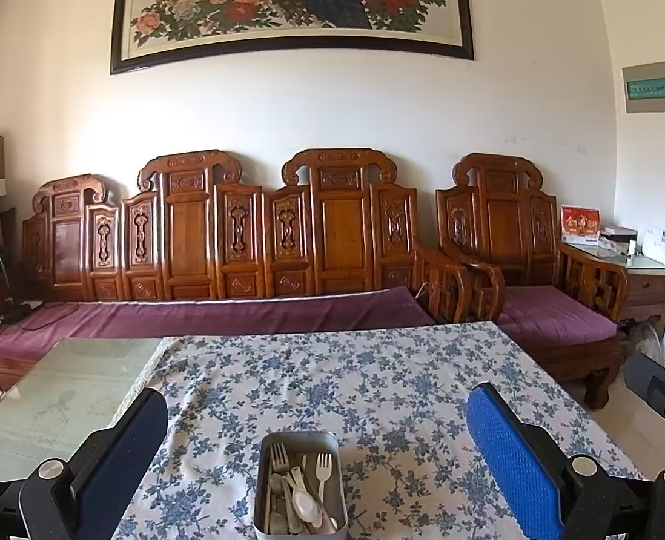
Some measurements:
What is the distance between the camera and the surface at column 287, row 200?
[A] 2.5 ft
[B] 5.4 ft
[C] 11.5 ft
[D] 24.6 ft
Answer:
[B] 5.4 ft
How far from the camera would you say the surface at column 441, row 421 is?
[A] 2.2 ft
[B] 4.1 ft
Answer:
[A] 2.2 ft
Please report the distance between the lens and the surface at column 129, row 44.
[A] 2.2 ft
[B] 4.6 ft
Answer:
[B] 4.6 ft
